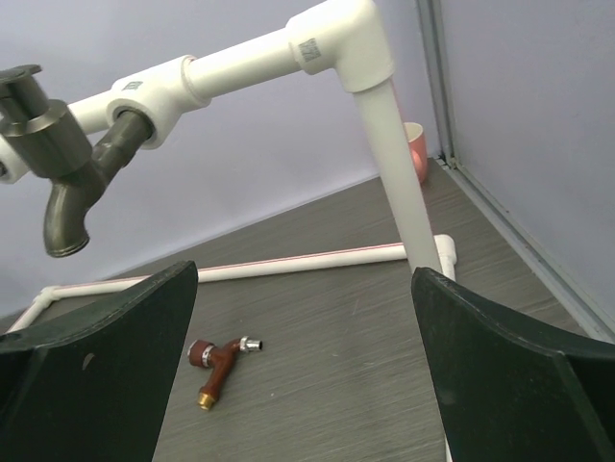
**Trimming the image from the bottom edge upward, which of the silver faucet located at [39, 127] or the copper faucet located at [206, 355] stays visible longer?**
the silver faucet

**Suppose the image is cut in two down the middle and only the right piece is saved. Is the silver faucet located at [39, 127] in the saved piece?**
no

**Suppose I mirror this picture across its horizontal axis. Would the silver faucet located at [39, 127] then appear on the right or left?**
left

